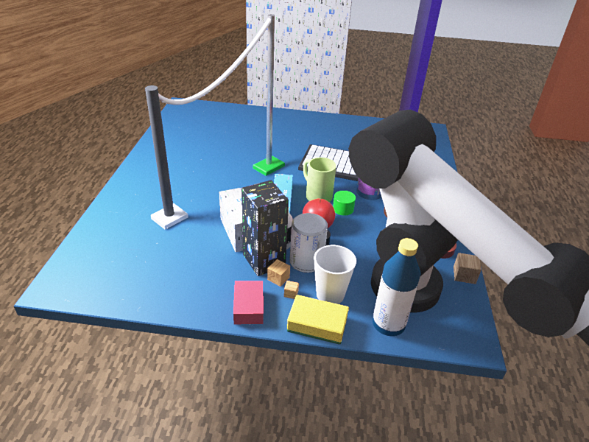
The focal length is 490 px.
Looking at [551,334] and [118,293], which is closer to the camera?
[551,334]

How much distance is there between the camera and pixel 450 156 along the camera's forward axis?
146.2cm

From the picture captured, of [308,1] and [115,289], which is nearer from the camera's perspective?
[115,289]

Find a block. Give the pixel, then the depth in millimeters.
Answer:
[248,303], 939 millimeters

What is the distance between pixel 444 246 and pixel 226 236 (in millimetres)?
485

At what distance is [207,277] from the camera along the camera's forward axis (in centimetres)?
102.9

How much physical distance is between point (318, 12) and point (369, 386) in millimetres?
1508

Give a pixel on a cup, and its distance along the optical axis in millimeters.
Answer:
(330, 281), 932 millimeters

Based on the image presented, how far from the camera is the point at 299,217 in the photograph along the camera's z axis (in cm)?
102.2

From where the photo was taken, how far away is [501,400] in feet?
6.022

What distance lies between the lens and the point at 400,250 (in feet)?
2.720

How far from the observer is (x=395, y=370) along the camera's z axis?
1.915m

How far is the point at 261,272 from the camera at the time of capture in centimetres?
103.4

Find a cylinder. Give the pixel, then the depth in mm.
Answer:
(344, 202), 1191 mm

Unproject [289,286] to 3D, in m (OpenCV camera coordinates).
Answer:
(-0.010, 0.130, 0.986)

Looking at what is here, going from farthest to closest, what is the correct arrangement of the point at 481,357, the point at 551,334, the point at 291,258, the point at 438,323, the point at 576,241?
the point at 576,241
the point at 291,258
the point at 438,323
the point at 481,357
the point at 551,334

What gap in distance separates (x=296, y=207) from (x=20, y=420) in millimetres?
1268

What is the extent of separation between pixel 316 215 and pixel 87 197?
2035 millimetres

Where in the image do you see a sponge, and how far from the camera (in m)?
(317,319), 0.910 m

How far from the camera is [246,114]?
1.613m

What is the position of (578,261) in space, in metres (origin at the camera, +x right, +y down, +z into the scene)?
(0.453, 0.065, 0.788)
